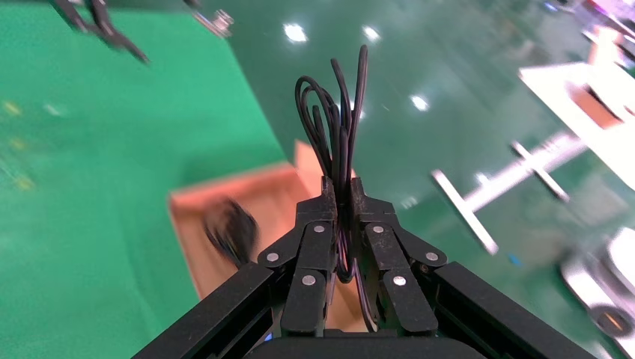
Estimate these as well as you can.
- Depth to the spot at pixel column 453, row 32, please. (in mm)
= 1467
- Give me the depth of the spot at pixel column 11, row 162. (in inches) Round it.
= 15
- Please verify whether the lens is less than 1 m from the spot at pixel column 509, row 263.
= Yep
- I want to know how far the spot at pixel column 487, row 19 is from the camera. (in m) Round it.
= 1.68
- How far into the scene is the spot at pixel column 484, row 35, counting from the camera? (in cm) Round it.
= 163
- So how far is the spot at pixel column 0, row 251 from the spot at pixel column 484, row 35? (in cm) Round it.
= 192
